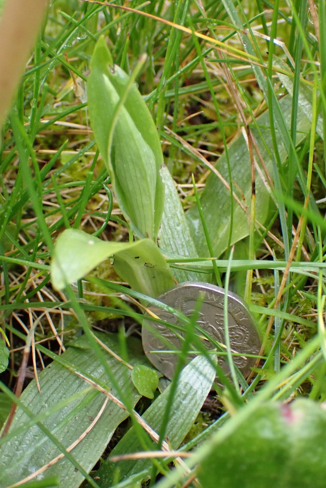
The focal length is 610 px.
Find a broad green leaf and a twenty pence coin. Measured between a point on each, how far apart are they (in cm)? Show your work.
Broad green leaf: at (127, 143), depth: about 10.4 cm
Twenty pence coin: at (206, 321), depth: about 11.9 cm
Gap in the image plane: about 3.5 cm
Depth gap = 11.9 - 10.4 = 1.5 cm
Straight-line distance = sqrt(gap in the image plane^2 + depth gap^2) = sqrt(3.5^2 + 1.5^2) = 3.8 cm
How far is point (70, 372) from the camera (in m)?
0.118
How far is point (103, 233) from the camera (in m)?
0.150
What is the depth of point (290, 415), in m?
0.073
